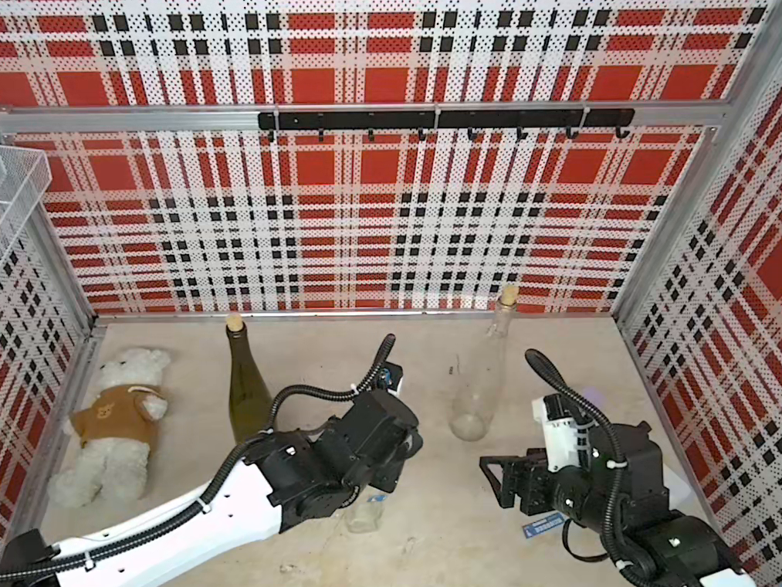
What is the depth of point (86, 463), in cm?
95.2
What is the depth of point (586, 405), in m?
0.545
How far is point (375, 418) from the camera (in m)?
0.535
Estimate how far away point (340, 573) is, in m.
0.884
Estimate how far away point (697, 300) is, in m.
1.023
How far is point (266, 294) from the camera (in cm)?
126.6
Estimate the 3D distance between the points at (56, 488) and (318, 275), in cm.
65.5
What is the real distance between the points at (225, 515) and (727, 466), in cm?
89.9
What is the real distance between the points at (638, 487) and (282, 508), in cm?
35.2
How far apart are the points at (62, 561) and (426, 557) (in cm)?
61.3
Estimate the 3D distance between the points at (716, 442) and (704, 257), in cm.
32.7
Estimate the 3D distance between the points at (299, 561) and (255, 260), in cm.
61.5
